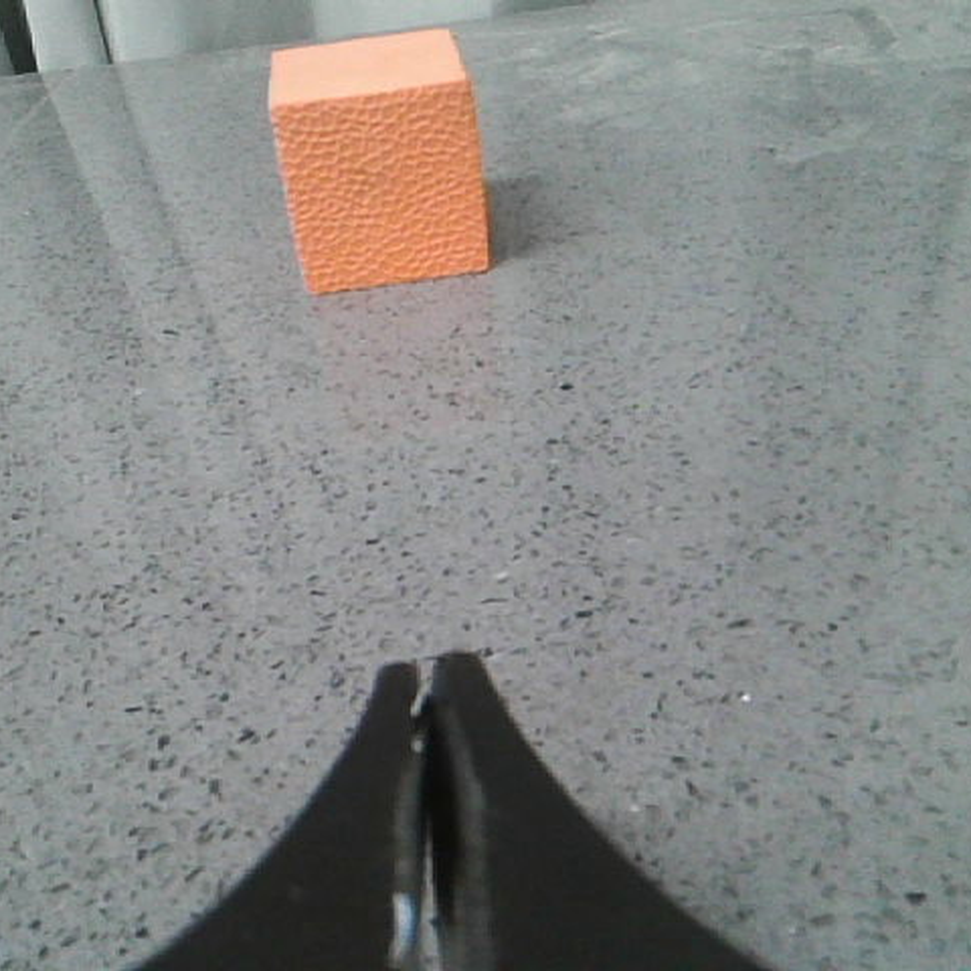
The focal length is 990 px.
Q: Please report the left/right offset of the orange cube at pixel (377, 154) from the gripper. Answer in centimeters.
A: left: 1.9cm
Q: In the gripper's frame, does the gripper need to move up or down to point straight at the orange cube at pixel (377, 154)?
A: up
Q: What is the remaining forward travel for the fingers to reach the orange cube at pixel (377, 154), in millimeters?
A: 208mm
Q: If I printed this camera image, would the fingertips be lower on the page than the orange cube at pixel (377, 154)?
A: yes
